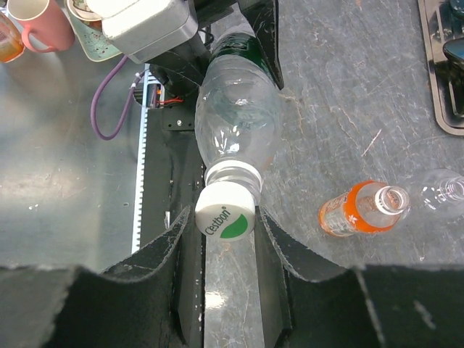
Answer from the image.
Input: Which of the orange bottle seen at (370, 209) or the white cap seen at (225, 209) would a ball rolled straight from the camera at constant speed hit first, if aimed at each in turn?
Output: The white cap.
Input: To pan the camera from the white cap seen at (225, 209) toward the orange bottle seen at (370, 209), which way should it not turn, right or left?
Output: Left.
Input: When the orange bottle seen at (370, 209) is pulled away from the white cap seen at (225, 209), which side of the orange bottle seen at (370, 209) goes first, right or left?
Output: Right.
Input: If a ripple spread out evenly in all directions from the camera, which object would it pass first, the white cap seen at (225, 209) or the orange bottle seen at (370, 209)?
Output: The white cap.
